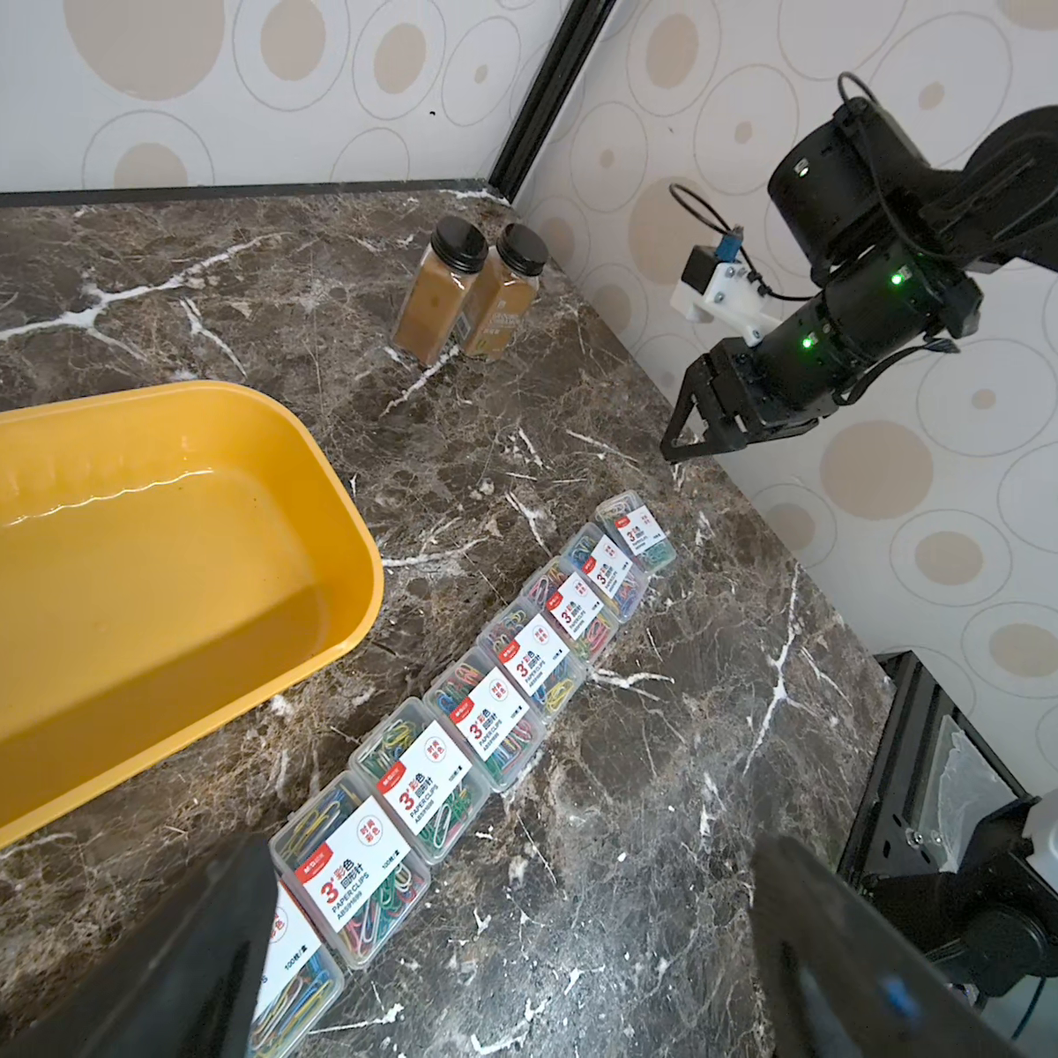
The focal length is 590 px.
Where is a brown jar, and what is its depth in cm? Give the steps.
Pixel: (455, 255)
Edge pixels: (411, 354), (470, 223)
Apparent size = √((470 − 411)² + (354 − 223)²) = 144 px
Physical size ≈ 10.7 cm
Distance from the camera = focal length × physical size ÷ apparent size = 590 × 10.7 ÷ 144 = 43.8 cm
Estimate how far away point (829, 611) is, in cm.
63.8
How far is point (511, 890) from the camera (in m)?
0.340
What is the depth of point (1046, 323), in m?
0.509
